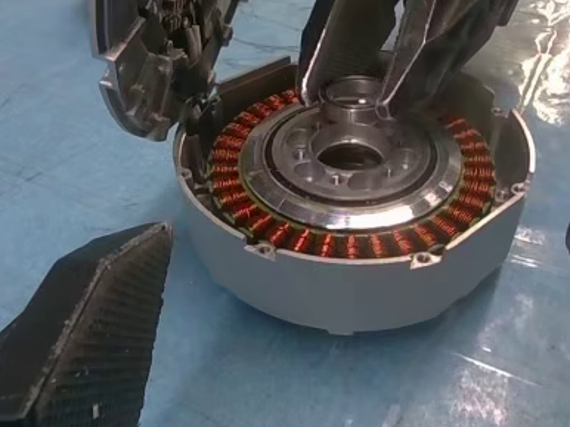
### Of the surface at column 145, row 0 and the surface at column 90, row 178, which sits deeper in the scene? Answer in JSON.
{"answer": "surface at column 90, row 178"}

### Compute the depth of the motor housing @ column 350, row 262 in camera coordinates. [cm] No need to be exact. Answer in JSON.
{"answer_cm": 12}

### In this photo, does the surface at column 166, row 22 lie less than 20 centimetres from the point the shot was taken from? Answer in JSON.
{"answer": true}

### I'd like the distance from the camera to the surface at column 318, row 324. [cm] No need to be exact. Answer in JSON.
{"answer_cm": 13}

### I'd like the distance from the camera to the surface at column 496, row 111. [cm] No need to be exact. Answer in JSON.
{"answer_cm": 16}

### camera to the surface at column 451, row 226 distance pls
[cm] No need to be exact. Answer in JSON.
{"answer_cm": 13}

### Tell me how far into the scene the surface at column 313, row 355 sits, measured from the camera. [cm] No need to be exact. Answer in JSON.
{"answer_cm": 15}

